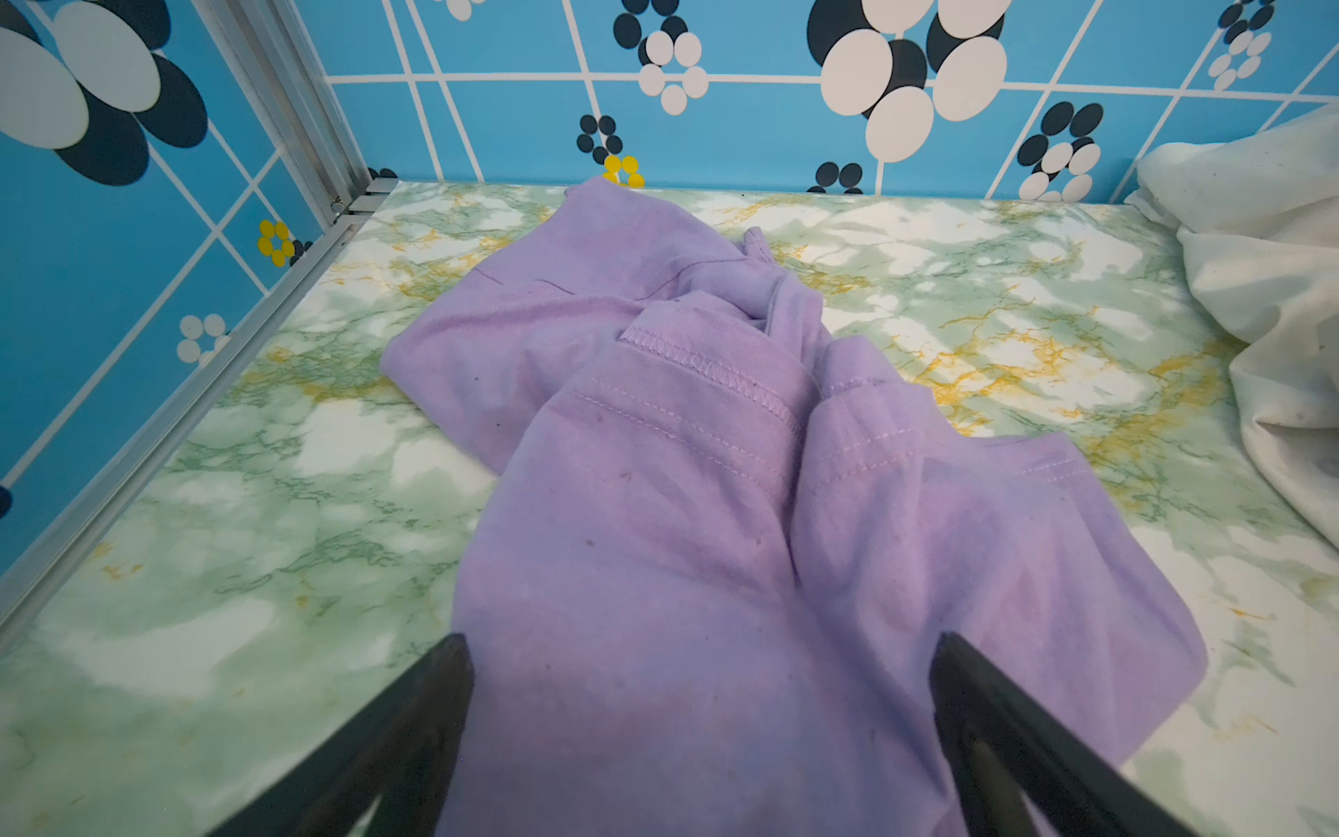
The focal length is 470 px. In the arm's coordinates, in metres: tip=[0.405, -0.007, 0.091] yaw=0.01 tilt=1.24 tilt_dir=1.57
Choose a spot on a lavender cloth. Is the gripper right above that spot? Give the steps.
Lavender cloth: pixel (746, 524)
Where the gripper would land: (686, 741)
Offset right in the image ≈ 0.016 m
Offset up in the image ≈ 0.042 m
Image right, in the arm's axes = (cos(yaw), sin(yaw)) = (cos(0.01), sin(0.01)) = (1.000, 0.010)
Image up, in the arm's axes = (-sin(yaw), cos(yaw)) = (-0.010, 1.000)
Move = offset right × image right + offset up × image up = 0.016 × (1.000, 0.010) + 0.042 × (-0.010, 1.000) = (0.016, 0.042) m
New position = tip + move = (0.405, -0.007) + (0.016, 0.042) = (0.421, 0.035) m
Length of the move = √(0.016² + 0.042²) = 0.045 m
Lined up (within 0.02 m)? 0.045 ≥ 0.02, so no
